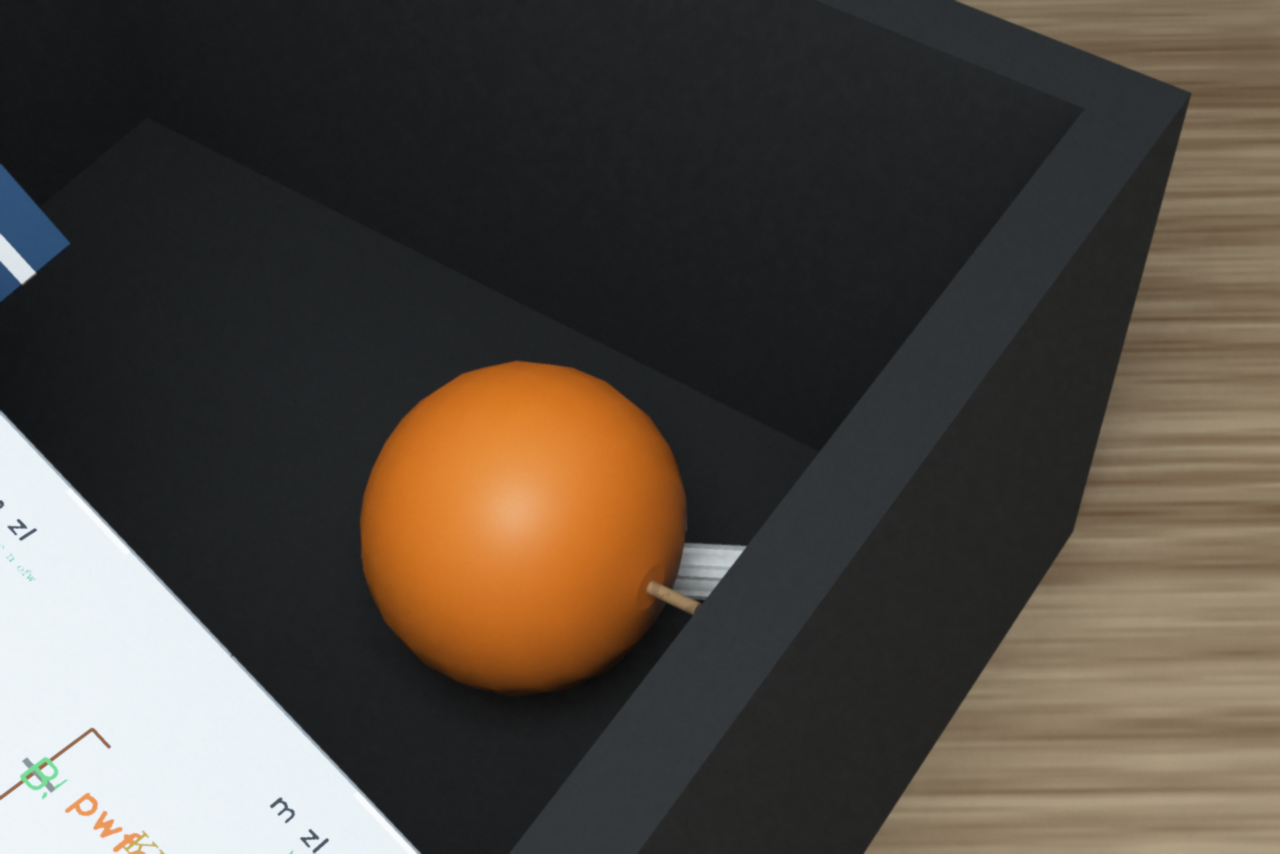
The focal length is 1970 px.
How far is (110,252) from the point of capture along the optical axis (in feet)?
1.509

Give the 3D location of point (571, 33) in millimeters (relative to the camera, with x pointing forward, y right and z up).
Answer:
(374, -13, 75)

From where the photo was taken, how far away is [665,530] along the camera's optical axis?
35.0 centimetres

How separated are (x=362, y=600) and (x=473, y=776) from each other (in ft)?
0.155

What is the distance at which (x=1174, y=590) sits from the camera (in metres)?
0.400

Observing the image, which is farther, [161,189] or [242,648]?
[161,189]

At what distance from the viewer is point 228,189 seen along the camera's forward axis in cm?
47.3

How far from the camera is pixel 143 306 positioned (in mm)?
449

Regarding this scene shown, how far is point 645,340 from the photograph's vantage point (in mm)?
429

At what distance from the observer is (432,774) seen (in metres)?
0.372

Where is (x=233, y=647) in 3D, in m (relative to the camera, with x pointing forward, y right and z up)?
(0.391, -0.081, -0.044)

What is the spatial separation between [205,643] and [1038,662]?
20.6 centimetres

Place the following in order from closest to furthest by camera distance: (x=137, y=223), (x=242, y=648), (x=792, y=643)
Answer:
(x=792, y=643) → (x=242, y=648) → (x=137, y=223)

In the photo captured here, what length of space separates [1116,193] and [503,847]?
6.37 inches

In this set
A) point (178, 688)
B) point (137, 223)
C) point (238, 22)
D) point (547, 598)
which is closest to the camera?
point (178, 688)

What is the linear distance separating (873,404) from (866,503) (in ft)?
0.057

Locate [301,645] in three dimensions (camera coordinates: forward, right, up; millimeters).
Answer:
(391, -67, -43)

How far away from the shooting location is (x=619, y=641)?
35.1cm

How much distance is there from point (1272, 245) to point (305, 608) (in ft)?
0.784

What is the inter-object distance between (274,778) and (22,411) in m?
0.229

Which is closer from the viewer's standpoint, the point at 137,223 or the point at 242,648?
the point at 242,648

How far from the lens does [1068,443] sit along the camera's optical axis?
360 millimetres

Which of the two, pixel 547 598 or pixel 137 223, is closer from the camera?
pixel 547 598
